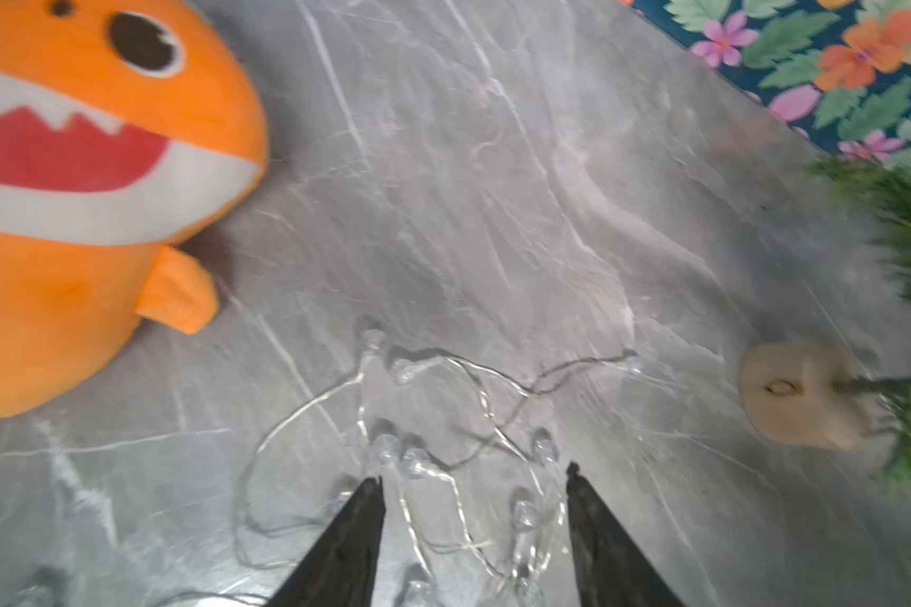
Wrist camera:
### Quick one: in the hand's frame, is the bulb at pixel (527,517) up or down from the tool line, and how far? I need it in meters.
You'd move 0.138 meters down.

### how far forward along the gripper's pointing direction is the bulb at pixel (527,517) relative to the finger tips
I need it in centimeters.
Around 8.2 centimeters forward.

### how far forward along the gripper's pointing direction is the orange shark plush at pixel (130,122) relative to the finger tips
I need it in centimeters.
Around 8.7 centimeters forward.

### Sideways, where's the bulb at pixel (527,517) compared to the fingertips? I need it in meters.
Roughly 0.031 meters right.

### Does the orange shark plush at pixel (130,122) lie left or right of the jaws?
Left!

